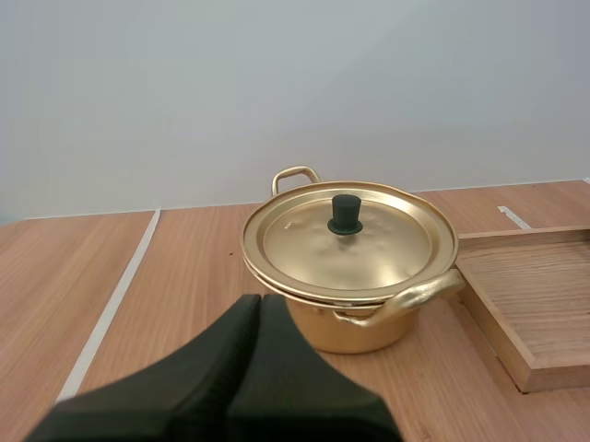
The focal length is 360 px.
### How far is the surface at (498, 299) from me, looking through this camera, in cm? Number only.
31

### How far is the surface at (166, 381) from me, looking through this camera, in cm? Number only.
6

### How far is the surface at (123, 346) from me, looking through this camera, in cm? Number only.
29

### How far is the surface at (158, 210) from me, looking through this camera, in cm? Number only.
48

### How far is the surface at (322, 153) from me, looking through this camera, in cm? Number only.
47

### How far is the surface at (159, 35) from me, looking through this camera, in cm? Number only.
38

